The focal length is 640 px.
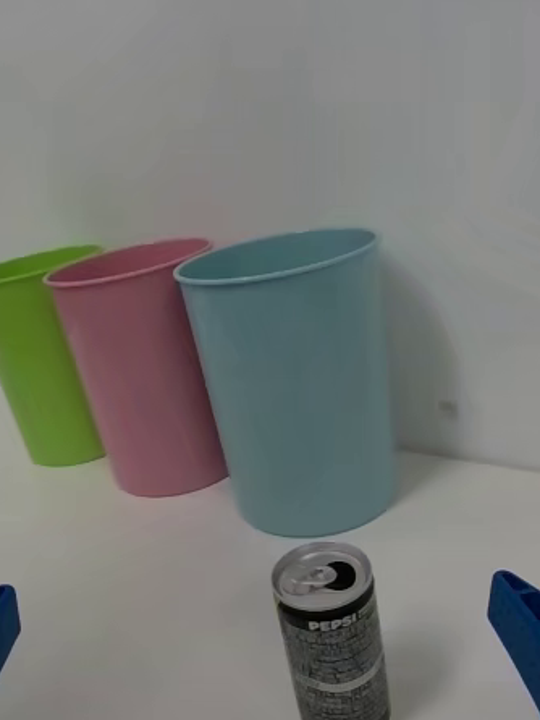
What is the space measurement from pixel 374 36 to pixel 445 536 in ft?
1.288

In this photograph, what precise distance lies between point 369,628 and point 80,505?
41.1cm

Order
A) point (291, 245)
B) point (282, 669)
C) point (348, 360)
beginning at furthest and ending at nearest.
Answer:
point (291, 245) → point (348, 360) → point (282, 669)

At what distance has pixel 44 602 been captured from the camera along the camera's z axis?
1.631 ft

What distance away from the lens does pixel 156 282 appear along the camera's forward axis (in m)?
0.557

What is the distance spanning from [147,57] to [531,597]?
25.04 inches

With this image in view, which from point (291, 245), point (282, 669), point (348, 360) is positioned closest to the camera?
point (282, 669)

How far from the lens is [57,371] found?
2.275 ft

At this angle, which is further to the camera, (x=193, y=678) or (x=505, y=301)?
(x=505, y=301)

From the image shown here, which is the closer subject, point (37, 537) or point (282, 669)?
point (282, 669)

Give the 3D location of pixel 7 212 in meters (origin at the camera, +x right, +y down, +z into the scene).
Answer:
(-0.353, -0.197, 0.860)

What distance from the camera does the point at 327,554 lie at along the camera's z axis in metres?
0.334

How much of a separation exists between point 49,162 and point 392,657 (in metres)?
0.668

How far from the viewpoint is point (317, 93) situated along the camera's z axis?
554mm

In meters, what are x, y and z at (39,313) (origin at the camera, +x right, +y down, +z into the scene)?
(-0.242, -0.049, 0.667)

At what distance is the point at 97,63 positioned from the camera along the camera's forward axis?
67.6 centimetres

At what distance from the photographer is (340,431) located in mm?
495

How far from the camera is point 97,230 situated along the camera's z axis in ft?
2.525

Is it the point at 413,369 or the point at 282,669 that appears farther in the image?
the point at 413,369

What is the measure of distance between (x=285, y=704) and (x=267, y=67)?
503mm

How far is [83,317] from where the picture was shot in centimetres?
57.4

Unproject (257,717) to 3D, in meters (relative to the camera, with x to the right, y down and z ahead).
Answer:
(-0.007, 0.214, 0.361)

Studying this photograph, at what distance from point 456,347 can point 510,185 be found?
139 millimetres
